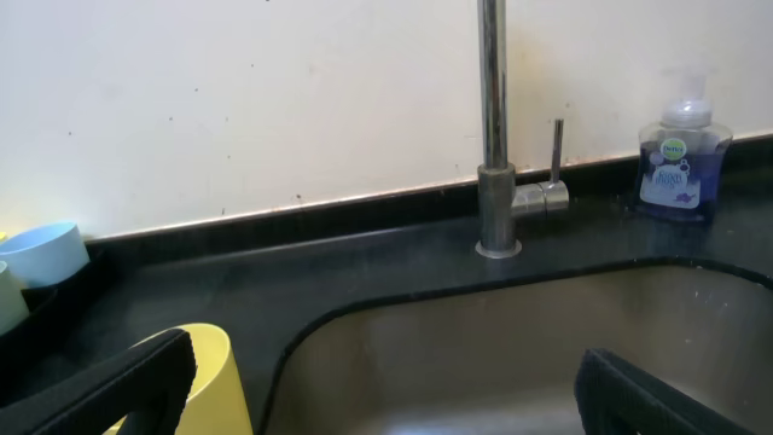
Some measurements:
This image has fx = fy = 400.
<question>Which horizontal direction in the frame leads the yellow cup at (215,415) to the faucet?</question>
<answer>Right</answer>
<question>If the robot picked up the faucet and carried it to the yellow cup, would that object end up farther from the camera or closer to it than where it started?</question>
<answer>Closer</answer>
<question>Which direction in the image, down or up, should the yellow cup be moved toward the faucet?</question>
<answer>Up</answer>
